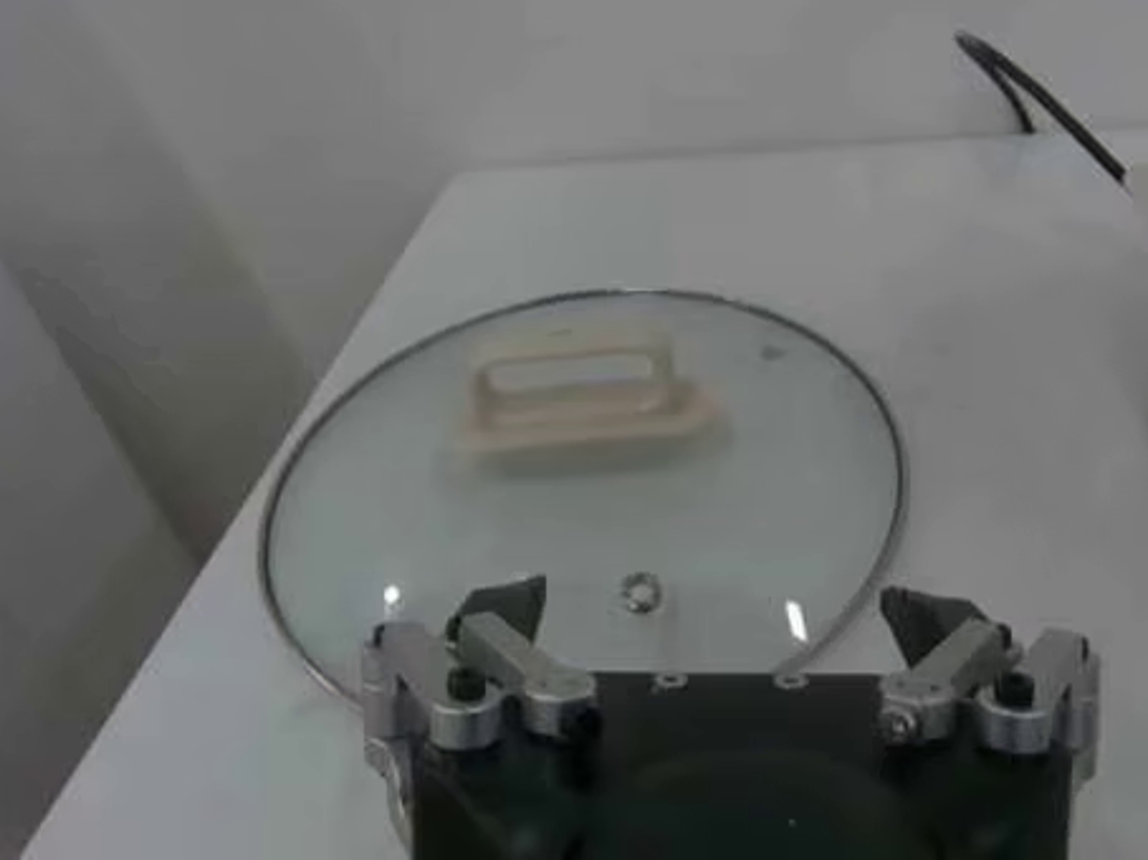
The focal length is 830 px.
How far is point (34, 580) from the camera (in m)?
0.568
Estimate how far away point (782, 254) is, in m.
0.515
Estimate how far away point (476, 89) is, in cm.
61.7
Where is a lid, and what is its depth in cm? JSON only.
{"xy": [630, 443], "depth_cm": 37.5}
